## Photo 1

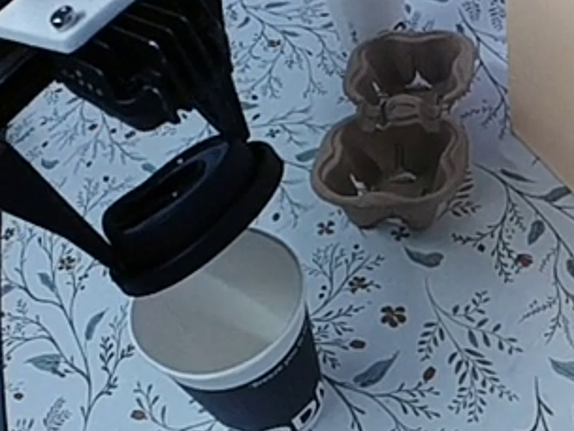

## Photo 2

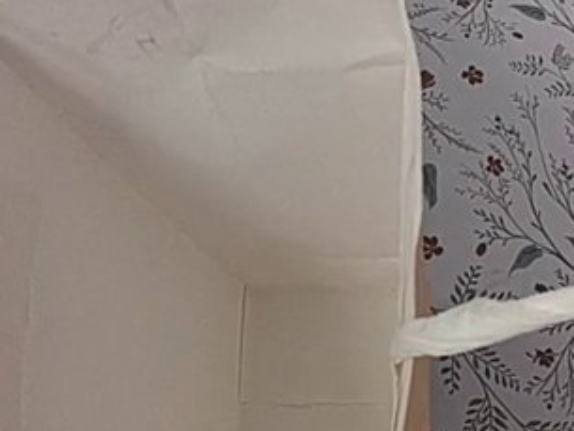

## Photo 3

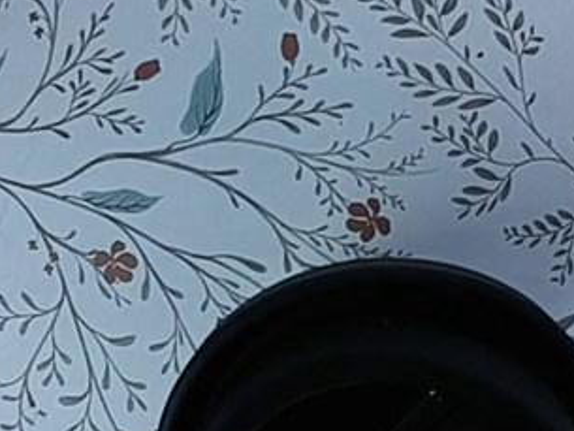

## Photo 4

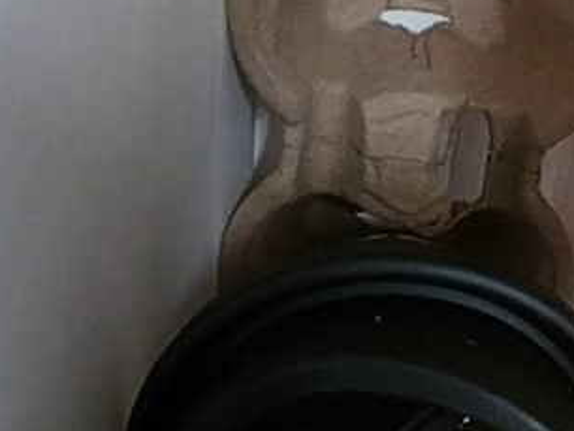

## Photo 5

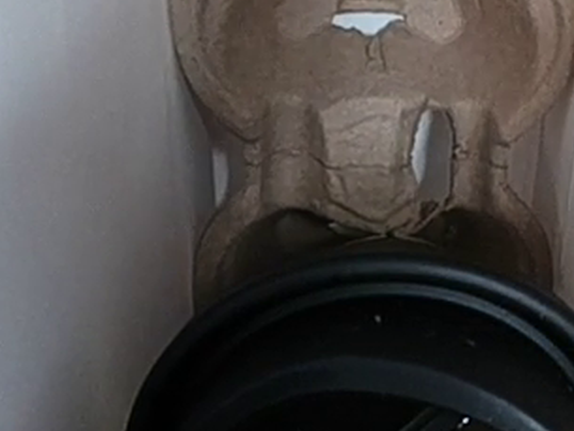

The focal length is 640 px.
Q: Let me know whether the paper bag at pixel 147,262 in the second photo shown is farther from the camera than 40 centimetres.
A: No.
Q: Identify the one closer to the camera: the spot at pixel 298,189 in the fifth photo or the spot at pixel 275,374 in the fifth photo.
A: The spot at pixel 275,374 in the fifth photo.
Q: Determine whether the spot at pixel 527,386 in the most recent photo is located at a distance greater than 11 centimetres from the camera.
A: No.
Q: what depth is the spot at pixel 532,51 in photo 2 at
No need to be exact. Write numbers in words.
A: Forty-seven centimetres.
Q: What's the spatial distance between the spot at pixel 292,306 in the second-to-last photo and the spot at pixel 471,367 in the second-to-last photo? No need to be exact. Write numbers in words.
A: Three centimetres.
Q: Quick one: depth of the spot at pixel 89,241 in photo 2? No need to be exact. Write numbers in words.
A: Twenty centimetres.
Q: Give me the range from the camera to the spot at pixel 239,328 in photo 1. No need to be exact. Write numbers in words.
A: Twenty-nine centimetres.
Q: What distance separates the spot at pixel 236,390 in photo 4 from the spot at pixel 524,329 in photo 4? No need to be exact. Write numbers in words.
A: Four centimetres.
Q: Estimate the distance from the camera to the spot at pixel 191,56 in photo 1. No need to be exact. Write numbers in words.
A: Sixteen centimetres.
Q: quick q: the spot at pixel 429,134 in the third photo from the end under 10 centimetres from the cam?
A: No.
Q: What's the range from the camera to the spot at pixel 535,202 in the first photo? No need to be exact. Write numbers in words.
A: Forty-three centimetres.
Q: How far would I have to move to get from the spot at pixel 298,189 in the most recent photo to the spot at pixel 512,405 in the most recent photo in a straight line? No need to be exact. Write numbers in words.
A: Seven centimetres.
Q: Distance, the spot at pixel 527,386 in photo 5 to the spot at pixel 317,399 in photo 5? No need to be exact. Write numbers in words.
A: Three centimetres.
